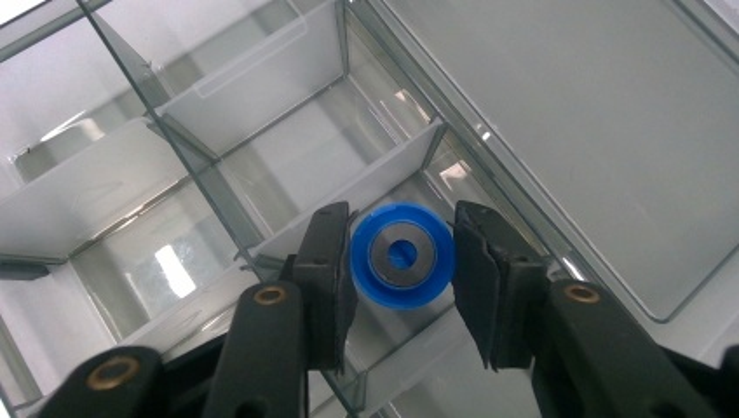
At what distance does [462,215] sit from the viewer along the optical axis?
0.092 meters

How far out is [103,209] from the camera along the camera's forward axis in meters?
0.124

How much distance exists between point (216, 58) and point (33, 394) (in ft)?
0.444

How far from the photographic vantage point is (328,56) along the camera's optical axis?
0.426ft

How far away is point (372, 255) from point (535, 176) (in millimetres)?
80

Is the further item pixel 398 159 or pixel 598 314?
pixel 398 159

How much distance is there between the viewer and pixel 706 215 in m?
0.134

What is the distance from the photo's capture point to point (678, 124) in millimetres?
141

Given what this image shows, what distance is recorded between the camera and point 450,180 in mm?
140

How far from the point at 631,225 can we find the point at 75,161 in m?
0.175

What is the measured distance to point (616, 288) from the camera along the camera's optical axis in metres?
0.131

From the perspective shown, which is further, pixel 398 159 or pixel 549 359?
pixel 398 159

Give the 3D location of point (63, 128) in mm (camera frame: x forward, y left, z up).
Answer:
(145, 118, 32)

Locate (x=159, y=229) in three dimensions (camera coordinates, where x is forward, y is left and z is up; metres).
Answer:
(0.137, 0.076, -0.007)

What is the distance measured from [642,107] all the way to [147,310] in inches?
7.74

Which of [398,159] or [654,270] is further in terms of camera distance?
[654,270]

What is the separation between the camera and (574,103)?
14.2 cm
